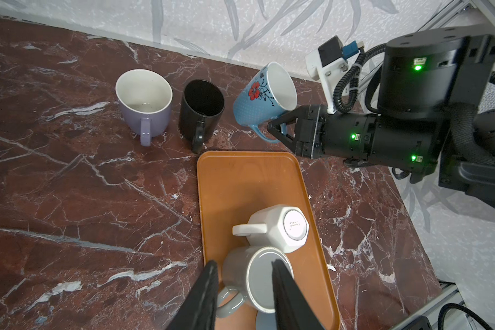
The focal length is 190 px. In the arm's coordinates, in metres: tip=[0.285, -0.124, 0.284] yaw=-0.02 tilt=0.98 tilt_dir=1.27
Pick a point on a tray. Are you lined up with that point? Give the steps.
Tray: pixel (239, 177)
Spot straight below the gripper: (182, 266)
Error right in the picture ~ 0.102 m
Error up in the picture ~ 0.168 m
Picture right, in the arm's axes = (cos(yaw), sin(yaw)) = (cos(-0.02), sin(-0.02)) = (1.000, -0.020)
Picture up, in the arm's axes = (-sin(yaw), cos(yaw)) = (0.020, 1.000)
Move = error right * picture right + error up * picture up = 0.102 * (1.000, -0.020) + 0.168 * (0.020, 1.000) = (0.105, 0.166) m
Goal = tip + move = (0.285, -0.124) + (0.105, 0.166) = (0.390, 0.042) m
Distance to move = sqrt(0.105**2 + 0.166**2) = 0.196 m
Lined up (within 0.02 m)? 0.196 >= 0.02, so no
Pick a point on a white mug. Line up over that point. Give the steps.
White mug: pixel (295, 226)
Spot straight below the gripper: (182, 266)
Error right in the picture ~ 0.160 m
Error up in the picture ~ 0.055 m
Picture right, in the arm's axes = (cos(yaw), sin(yaw)) = (cos(-0.02), sin(-0.02)) = (1.000, -0.020)
Picture up, in the arm's axes = (-sin(yaw), cos(yaw)) = (0.020, 1.000)
Move = error right * picture right + error up * picture up = 0.160 * (1.000, -0.020) + 0.055 * (0.020, 1.000) = (0.161, 0.052) m
Goal = tip + move = (0.285, -0.124) + (0.161, 0.052) = (0.446, -0.072) m
Distance to move = sqrt(0.161**2 + 0.052**2) = 0.169 m
Lined up already (within 0.02 m)? 0.169 >= 0.02, so no
